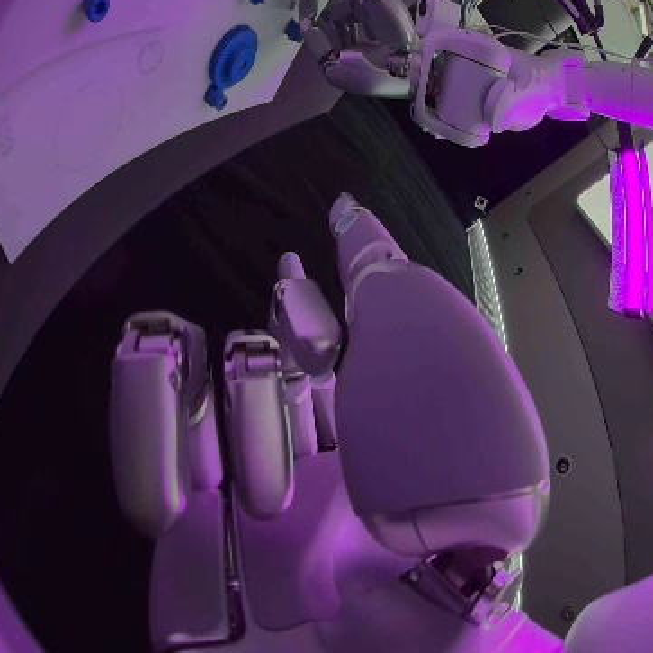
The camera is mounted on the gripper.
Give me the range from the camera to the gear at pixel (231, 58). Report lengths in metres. Somewhere near 0.175 metres.
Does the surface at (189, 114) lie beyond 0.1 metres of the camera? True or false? true
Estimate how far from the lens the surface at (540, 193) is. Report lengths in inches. It's 63.0 inches away.
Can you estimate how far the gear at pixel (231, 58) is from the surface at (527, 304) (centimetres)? Roughly 192.3 centimetres in a straight line.
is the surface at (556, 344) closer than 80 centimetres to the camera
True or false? false
